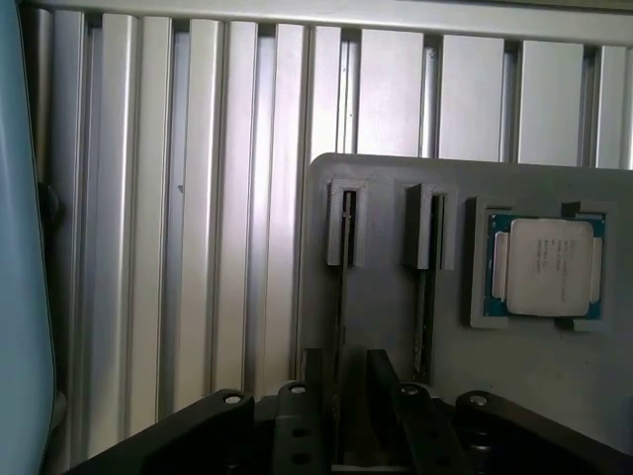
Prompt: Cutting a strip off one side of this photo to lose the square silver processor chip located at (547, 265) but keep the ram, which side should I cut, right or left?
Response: right

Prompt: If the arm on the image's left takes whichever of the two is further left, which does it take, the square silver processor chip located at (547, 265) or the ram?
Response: the ram

